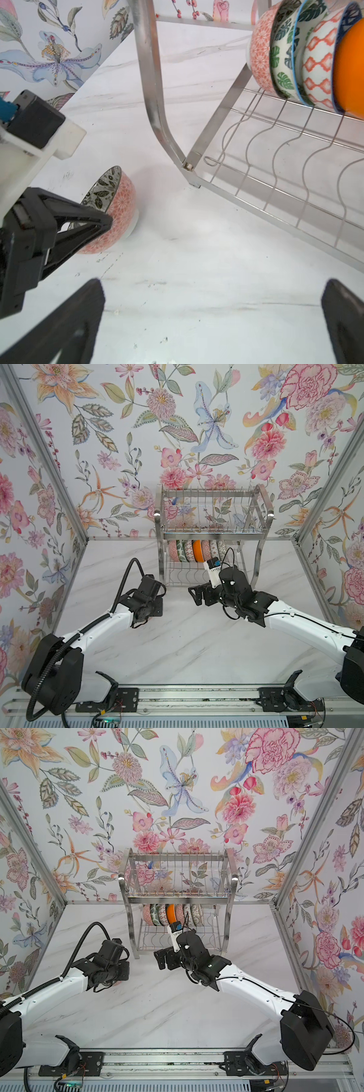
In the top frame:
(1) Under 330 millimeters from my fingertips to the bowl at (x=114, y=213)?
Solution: Yes.
